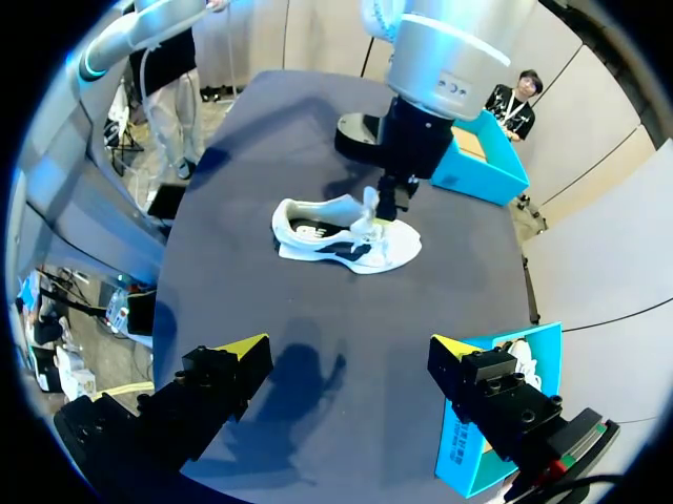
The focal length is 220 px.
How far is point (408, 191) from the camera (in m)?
0.233
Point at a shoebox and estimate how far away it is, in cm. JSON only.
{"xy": [494, 177], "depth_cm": 48.8}
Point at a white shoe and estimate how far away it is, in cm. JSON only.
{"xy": [340, 217], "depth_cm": 40.7}
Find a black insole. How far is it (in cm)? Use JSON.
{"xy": [321, 230], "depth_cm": 41.5}
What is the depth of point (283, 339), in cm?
37.5
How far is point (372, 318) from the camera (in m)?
0.419
